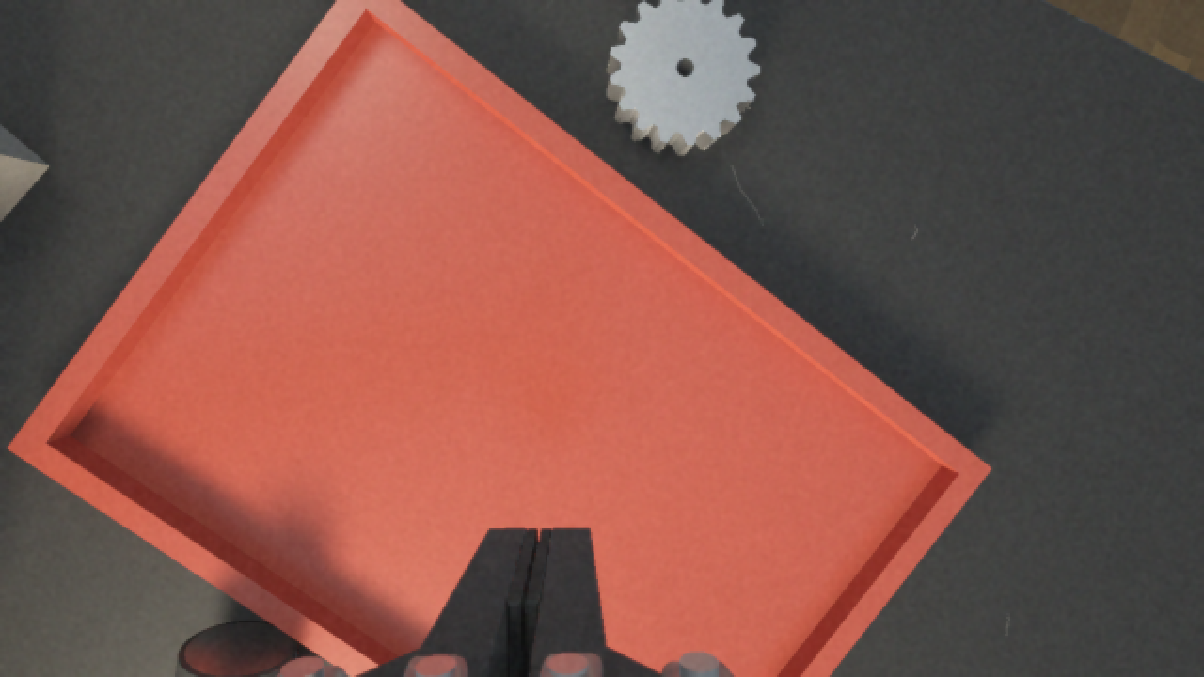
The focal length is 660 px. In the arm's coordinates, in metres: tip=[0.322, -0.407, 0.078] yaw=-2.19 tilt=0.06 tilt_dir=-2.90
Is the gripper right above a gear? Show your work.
Gear: pixel (695, 55)
Spot straight below the gripper: (547, 466)
Offset right in the picture ≈ 0.045 m
Offset up in the picture ≈ 0.128 m
Picture right, in the arm's axes = (cos(yaw), sin(yaw)) = (cos(-2.19), sin(-2.19)) = (-0.580, -0.814)
Picture up, in the arm's axes = (-sin(yaw), cos(yaw)) = (0.814, -0.580)
Move = offset right × picture right + offset up × picture up = 0.045 × (-0.580, -0.814) + 0.128 × (0.814, -0.580) = (0.078, -0.111) m
Target = tip + move = (0.322, -0.407) + (0.078, -0.111) = (0.400, -0.518) m
Length of the move = √(0.078² + (-0.111)²) = 0.136 m
Lined up (within 0.02 m)? 0.136 ≥ 0.02, so no
